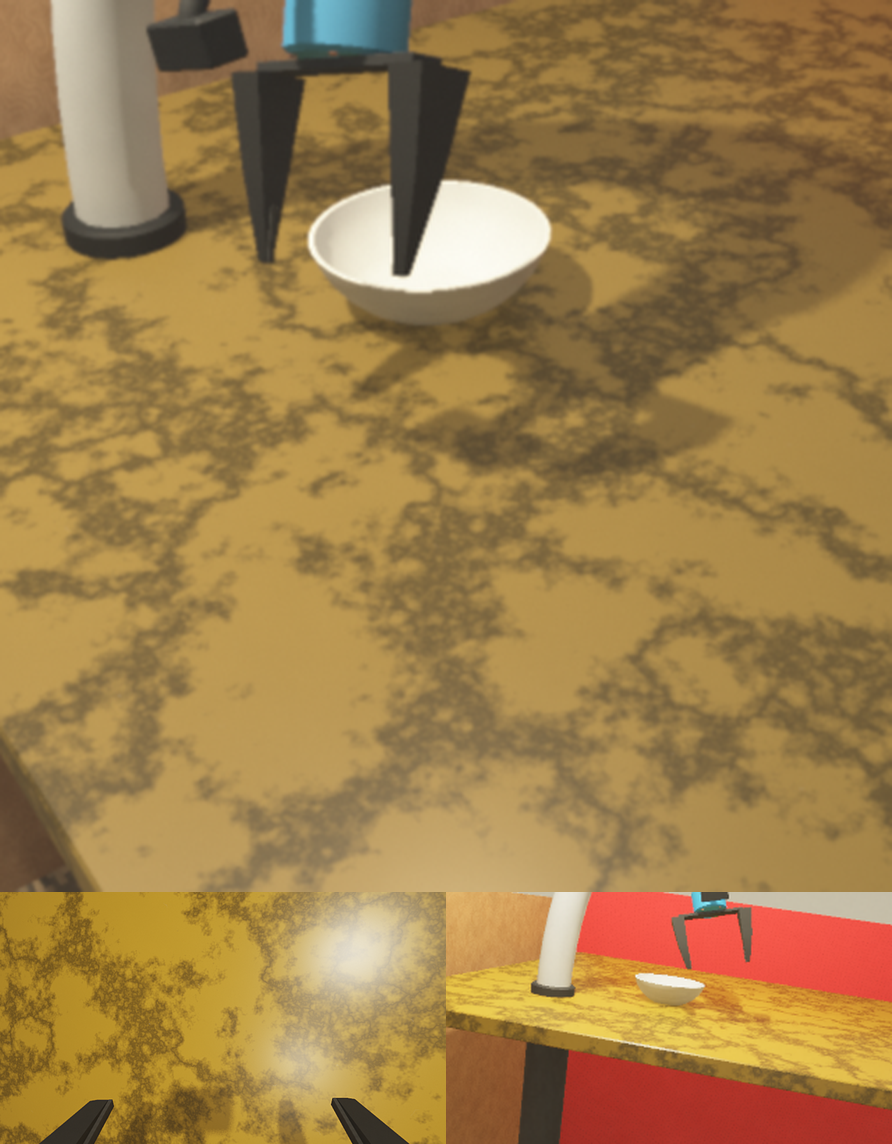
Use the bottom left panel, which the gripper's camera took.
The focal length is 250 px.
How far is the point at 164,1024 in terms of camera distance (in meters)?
0.251

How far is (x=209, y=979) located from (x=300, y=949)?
0.284ft

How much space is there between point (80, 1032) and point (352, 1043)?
275 mm

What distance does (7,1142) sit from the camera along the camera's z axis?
1.005 ft

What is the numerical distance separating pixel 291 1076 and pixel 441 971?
141 mm

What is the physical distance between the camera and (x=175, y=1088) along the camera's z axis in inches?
9.75

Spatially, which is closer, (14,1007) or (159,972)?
(159,972)

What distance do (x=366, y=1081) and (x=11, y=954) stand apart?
410mm

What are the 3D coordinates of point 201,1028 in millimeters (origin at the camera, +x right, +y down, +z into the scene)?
(-21, 11, 240)

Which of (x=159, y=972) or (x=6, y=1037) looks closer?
(x=159, y=972)

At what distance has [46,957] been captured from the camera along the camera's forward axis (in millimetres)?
289

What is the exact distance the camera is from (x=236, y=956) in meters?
0.231

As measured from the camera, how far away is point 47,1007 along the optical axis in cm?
28.9

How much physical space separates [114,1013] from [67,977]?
0.243 ft

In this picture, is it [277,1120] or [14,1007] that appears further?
[14,1007]

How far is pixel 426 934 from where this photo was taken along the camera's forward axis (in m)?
0.193

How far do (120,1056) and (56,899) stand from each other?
196mm

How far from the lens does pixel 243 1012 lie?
230 mm

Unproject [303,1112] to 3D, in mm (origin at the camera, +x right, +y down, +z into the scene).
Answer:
(70, 82, 217)

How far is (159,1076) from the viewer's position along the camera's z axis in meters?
0.252

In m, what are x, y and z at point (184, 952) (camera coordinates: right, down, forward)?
(-0.038, -0.065, 0.244)

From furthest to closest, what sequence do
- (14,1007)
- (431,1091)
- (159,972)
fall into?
(14,1007) > (159,972) > (431,1091)

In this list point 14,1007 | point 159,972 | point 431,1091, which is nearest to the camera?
point 431,1091
